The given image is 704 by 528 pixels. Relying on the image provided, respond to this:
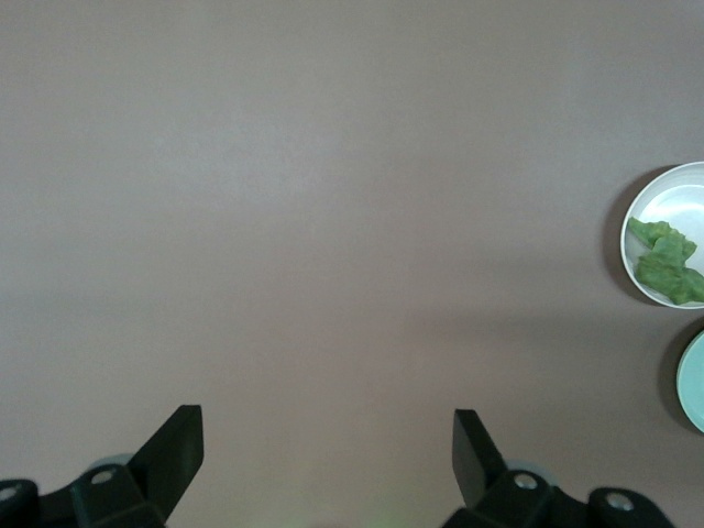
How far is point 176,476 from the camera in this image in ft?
0.423

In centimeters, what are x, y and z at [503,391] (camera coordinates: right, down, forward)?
(22.2, 18.4, 63.8)

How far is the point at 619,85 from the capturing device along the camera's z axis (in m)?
0.565

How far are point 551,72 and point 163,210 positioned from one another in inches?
22.89

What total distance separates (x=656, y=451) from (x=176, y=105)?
87.4 centimetres

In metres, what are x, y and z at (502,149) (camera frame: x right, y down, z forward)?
(0.203, -0.166, 0.588)

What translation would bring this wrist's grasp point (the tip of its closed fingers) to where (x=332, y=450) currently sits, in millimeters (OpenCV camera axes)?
(-25, 224, 505)

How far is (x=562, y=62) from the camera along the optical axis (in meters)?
0.566

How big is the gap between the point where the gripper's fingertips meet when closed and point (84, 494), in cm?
8.5

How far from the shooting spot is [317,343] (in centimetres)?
64.6

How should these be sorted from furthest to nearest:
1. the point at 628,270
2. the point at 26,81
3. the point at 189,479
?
1. the point at 26,81
2. the point at 628,270
3. the point at 189,479

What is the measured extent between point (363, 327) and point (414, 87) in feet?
1.140

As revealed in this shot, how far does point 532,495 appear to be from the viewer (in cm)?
9.9

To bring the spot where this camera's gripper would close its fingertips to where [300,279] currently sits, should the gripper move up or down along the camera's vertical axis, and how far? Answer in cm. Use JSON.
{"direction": "up", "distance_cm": 4.6}

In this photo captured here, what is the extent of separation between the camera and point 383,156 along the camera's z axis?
1.968 ft

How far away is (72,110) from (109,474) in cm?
68.6

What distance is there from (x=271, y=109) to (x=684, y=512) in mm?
859

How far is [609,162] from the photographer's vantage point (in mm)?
580

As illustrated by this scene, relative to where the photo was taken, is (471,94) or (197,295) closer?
(471,94)

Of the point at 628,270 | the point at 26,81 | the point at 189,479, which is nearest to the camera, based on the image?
the point at 189,479

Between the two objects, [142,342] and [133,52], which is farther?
[142,342]

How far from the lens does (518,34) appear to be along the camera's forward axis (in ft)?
1.853

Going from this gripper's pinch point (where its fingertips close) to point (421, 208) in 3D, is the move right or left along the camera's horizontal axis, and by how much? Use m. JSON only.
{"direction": "right", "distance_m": 0.105}

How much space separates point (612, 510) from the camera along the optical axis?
9.3 cm

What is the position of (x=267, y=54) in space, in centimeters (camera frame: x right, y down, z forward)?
(-12.2, -29.8, 59.0)

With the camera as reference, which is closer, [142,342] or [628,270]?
[628,270]

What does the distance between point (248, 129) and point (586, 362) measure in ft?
1.963
